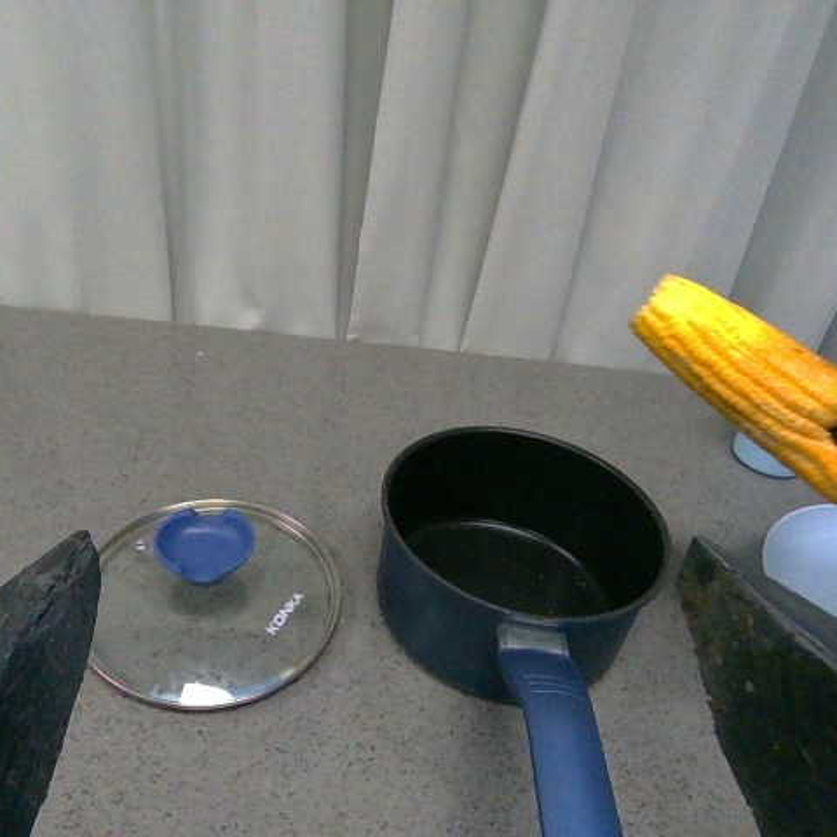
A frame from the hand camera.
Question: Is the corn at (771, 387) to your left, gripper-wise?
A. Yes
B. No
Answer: B.

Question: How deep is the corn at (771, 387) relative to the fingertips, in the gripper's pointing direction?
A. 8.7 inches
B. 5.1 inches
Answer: A.

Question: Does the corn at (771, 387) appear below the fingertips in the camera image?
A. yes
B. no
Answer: B.

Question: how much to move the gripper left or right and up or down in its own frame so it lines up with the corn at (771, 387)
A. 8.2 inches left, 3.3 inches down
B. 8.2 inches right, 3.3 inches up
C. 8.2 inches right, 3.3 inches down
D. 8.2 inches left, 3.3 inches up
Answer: C.

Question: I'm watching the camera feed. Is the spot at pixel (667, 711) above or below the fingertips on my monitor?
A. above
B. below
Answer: B.

